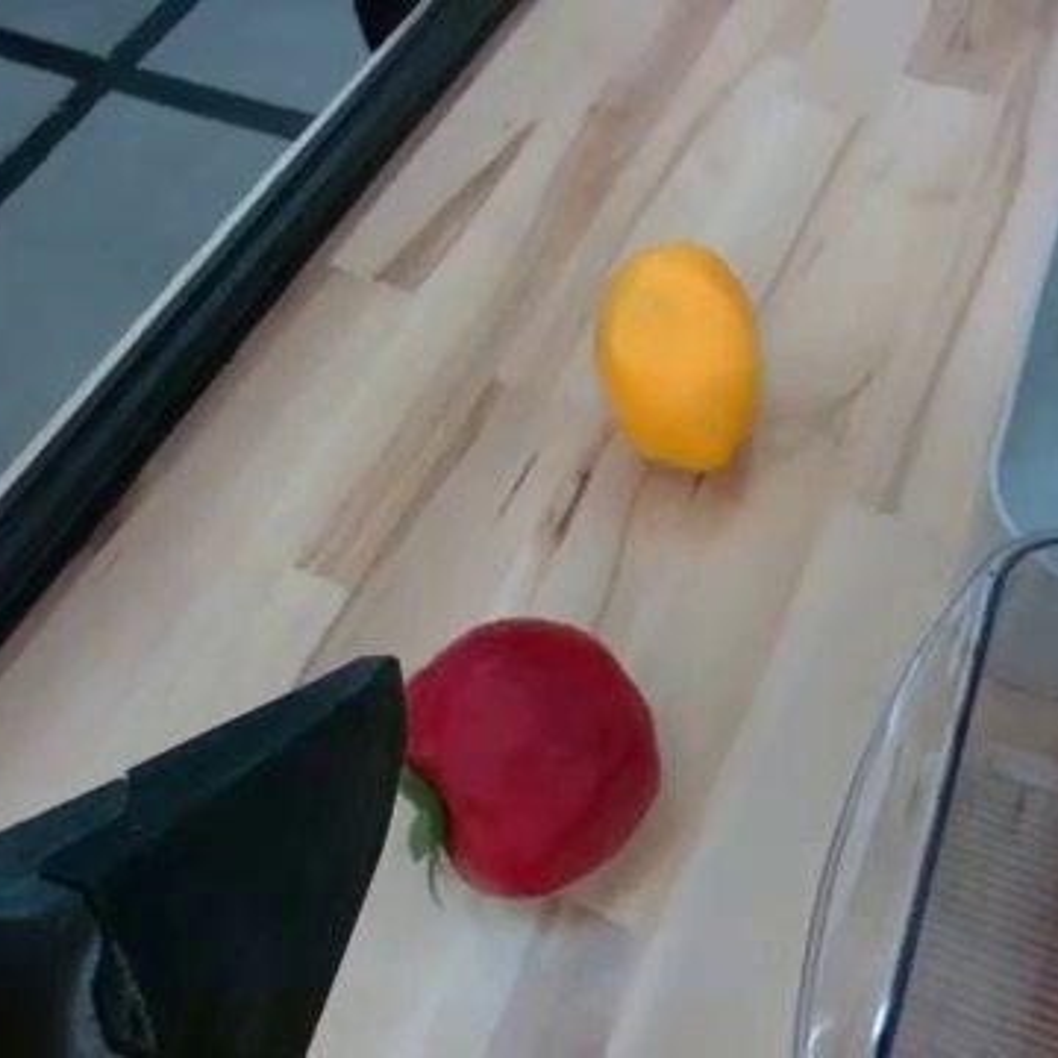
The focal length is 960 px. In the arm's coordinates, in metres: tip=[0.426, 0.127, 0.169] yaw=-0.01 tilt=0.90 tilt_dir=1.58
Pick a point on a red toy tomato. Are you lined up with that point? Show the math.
Red toy tomato: at (530, 780)
Where the gripper would land if it went straight down: (725, 940)
Error right in the picture ≈ -0.045 m
Error up in the picture ≈ 0.026 m
Picture right, in the arm's axes = (cos(yaw), sin(yaw)) = (cos(-0.01), sin(-0.01)) = (1.000, -0.010)
Picture up, in the arm's axes = (-sin(yaw), cos(yaw)) = (0.010, 1.000)
Move = error right * picture right + error up * picture up = -0.045 * (1.000, -0.010) + 0.026 * (0.010, 1.000) = (-0.045, 0.026) m
Goal = tip + move = (0.426, 0.127) + (-0.045, 0.026) = (0.381, 0.153) m
Length of the move = sqrt((-0.045)^2 + 0.026^2) = 0.052 m
Lined up (within 0.02 m)? 0.052 >= 0.02, so no
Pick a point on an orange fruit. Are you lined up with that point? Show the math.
Orange fruit: at (674, 339)
Where the gripper would land if it went straight down: (725, 940)
Error right in the picture ≈ -0.012 m
Error up in the picture ≈ 0.160 m
Picture right, in the arm's axes = (cos(yaw), sin(yaw)) = (cos(-0.01), sin(-0.01)) = (1.000, -0.010)
Picture up, in the arm's axes = (-sin(yaw), cos(yaw)) = (0.010, 1.000)
Move = error right * picture right + error up * picture up = -0.012 * (1.000, -0.010) + 0.160 * (0.010, 1.000) = (-0.010, 0.160) m
Goal = tip + move = (0.426, 0.127) + (-0.010, 0.160) = (0.416, 0.287) m
Length of the move = sqrt((-0.010)^2 + 0.160^2) = 0.160 m
Lined up (within 0.02 m)? 0.160 >= 0.02, so no
